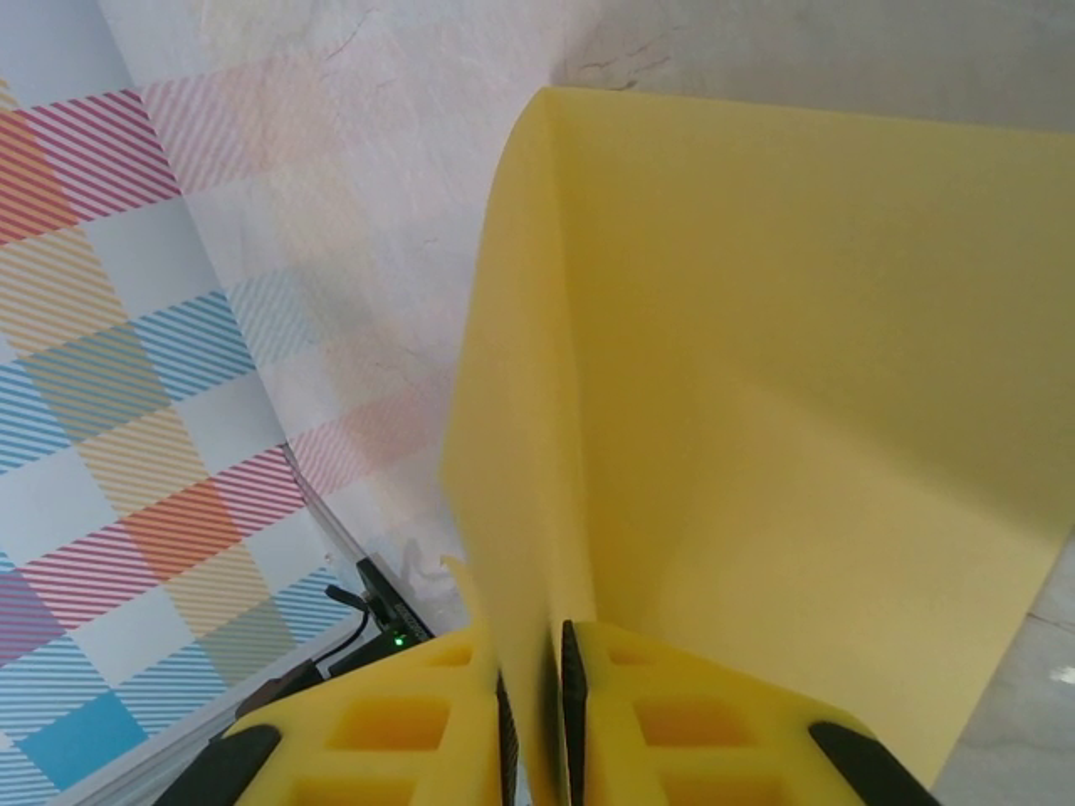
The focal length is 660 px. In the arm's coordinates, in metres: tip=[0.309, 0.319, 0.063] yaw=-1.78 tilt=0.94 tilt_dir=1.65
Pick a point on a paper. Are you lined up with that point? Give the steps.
Paper: pixel (773, 420)
Where the gripper would land if lowered vertically: (756, 497)
Gap right in the picture ≈ -0.002 m
Gap up in the picture ≈ 0.017 m
Picture right, in the arm's axes = (cos(yaw), sin(yaw)) = (cos(-1.78), sin(-1.78)) = (-0.208, -0.978)
Picture up, in the arm's axes = (-sin(yaw), cos(yaw)) = (0.978, -0.208)
Move = gap right × picture right + gap up × picture up = -0.002 × (-0.208, -0.978) + 0.017 × (0.978, -0.208) = (0.017, -0.002) m
Goal = tip + move = (0.309, 0.319) + (0.017, -0.002) = (0.326, 0.317) m
Length of the move = √(0.017² + (-0.002)²) = 0.017 m
Lined up (within 0.02 m)? 0.017 < 0.02, so yes
